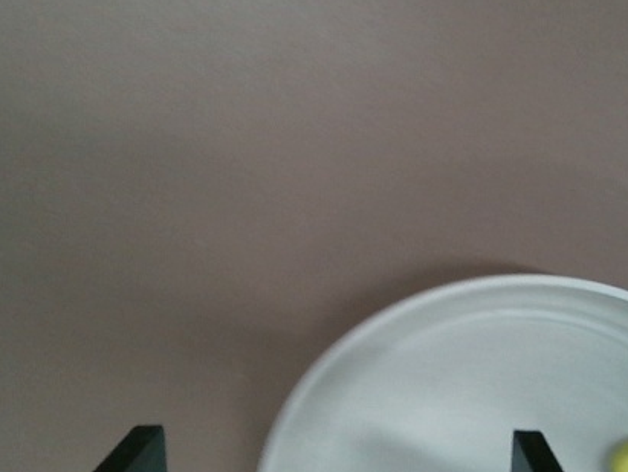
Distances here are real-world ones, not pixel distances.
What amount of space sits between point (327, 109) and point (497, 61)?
6.6cm

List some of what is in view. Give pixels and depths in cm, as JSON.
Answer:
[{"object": "beige plate", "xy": [469, 371], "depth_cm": 22.1}]

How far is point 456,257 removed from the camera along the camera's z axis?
22.3 centimetres

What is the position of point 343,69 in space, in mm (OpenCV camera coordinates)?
(11, -63, 225)

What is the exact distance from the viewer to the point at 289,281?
0.780ft

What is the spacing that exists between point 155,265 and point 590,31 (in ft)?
0.627

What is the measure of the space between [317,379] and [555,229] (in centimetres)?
10.4

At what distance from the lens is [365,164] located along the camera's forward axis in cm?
22.6

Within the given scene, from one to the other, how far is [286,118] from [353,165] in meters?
0.032

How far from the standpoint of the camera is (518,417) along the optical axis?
220 millimetres

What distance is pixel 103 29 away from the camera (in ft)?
0.798

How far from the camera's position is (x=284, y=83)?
23.0 cm

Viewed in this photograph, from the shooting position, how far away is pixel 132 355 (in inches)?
10.07

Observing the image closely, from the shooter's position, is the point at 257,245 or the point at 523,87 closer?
the point at 523,87

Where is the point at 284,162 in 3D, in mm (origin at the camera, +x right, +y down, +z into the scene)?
(-11, -29, 233)

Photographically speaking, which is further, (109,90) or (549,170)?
(109,90)

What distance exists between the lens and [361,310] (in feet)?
0.763
